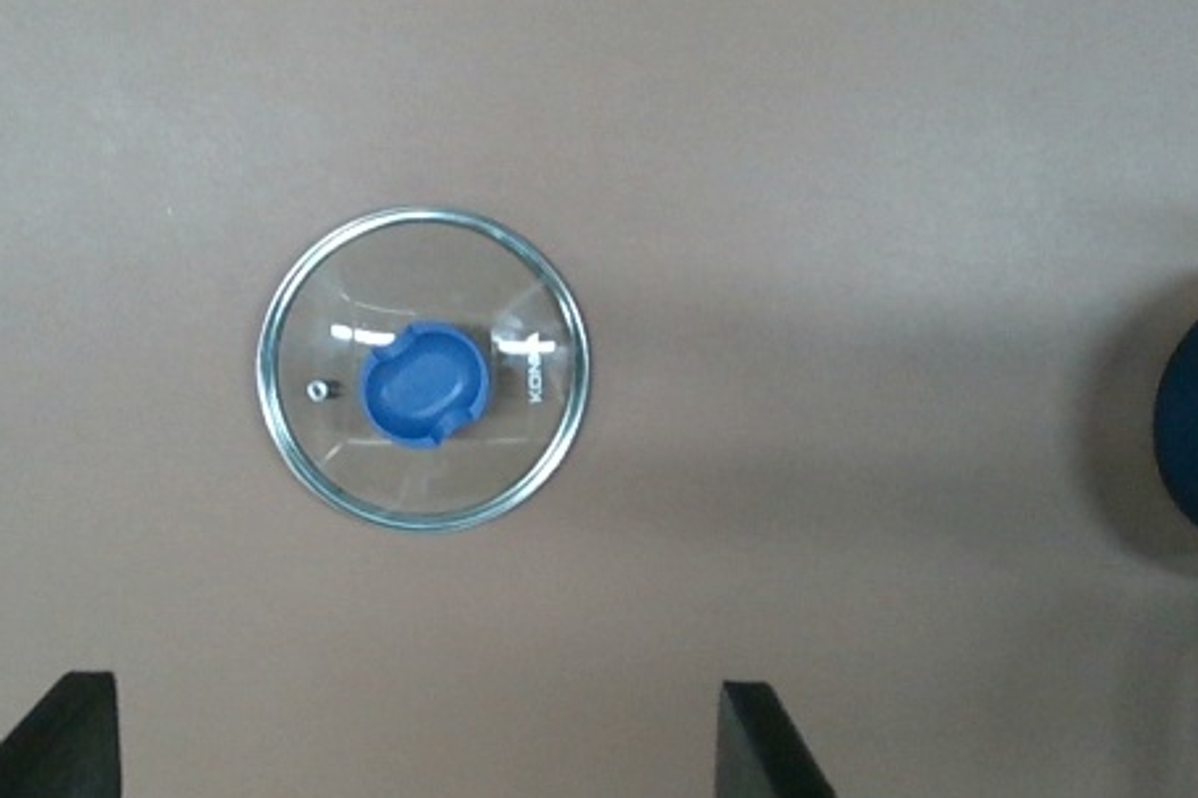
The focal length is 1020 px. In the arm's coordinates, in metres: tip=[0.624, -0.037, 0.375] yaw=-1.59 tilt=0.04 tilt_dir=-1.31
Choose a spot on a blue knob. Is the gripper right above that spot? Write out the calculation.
Blue knob: at (426, 384)
Going straight down, the gripper lands at: (435, 433)
Offset right in the picture ≈ -0.003 m
Offset up in the picture ≈ 0.024 m
Picture right, in the arm's axes = (cos(yaw), sin(yaw)) = (cos(-1.59), sin(-1.59)) = (-0.019, -1.000)
Picture up, in the arm's axes = (-sin(yaw), cos(yaw)) = (1.000, -0.019)
Move = offset right × picture right + offset up × picture up = -0.003 × (-0.019, -1.000) + 0.024 × (1.000, -0.019) = (0.024, 0.003) m
Target = tip + move = (0.624, -0.037) + (0.024, 0.003) = (0.648, -0.034) m
Distance to move = √(0.024² + 0.003²) = 0.024 m
Lined up (within 0.02 m)? 0.024 ≥ 0.02, so no
